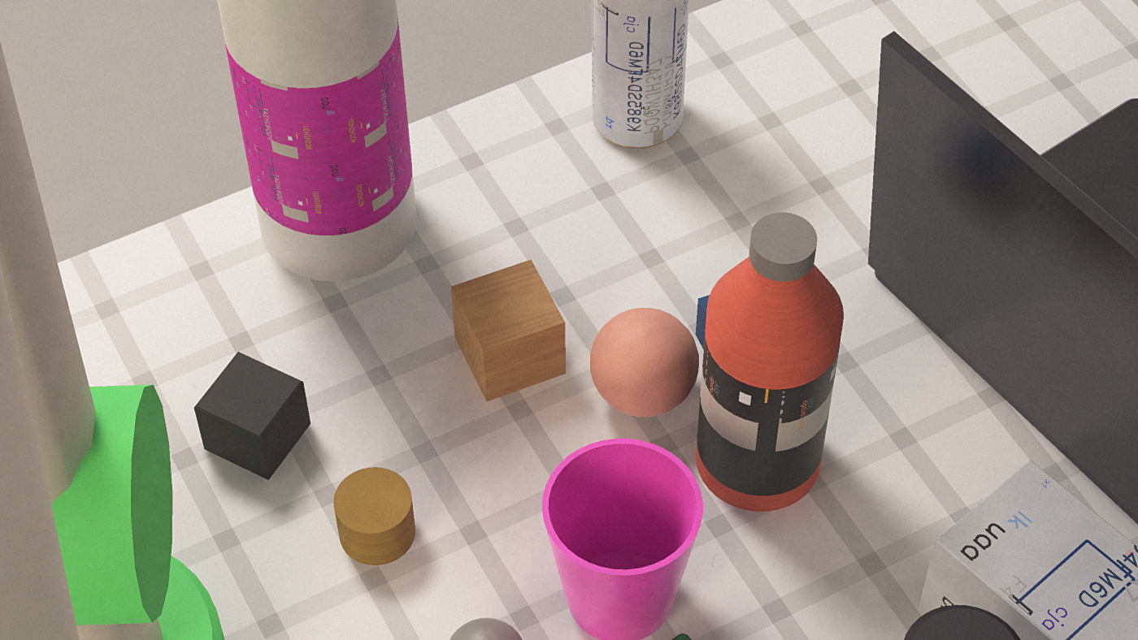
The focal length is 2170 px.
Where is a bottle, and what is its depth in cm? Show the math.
Position in the image: (768, 369)
Edges: (703, 352), (835, 371)
Size in the image = √((835 - 703)² + (371 - 352)²) = 133 px
True size ≈ 6.3 cm
Depth = focal length × true size / size in the image = 2170 × 6.3 / 133 = 102.8 cm
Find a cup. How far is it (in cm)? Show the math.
Position in the image: (621, 529)
Edges: (603, 440), (657, 629)
Size in the image = √((657 - 603)² + (629 - 440)²) = 197 px
True size ≈ 9.8 cm
Depth = focal length × true size / size in the image = 2170 × 9.8 / 197 = 107.9 cm
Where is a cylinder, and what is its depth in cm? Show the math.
Position in the image: (375, 516)
Edges: (366, 467), (383, 563)
Size in the image = √((383 - 366)² + (563 - 467)²) = 97 px
True size ≈ 4.8 cm
Depth = focal length × true size / size in the image = 2170 × 4.8 / 97 = 107.4 cm
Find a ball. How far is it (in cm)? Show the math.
Position in the image: (644, 362)
Edges: (644, 308), (644, 416)
Size in the image = 416 - 308 = 108 px
True size ≈ 5.5 cm
Depth = focal length × true size / size in the image = 2170 × 5.5 / 108 = 110.5 cm
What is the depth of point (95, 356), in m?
1.165
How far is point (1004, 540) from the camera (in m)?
1.016
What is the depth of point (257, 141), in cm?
112.1
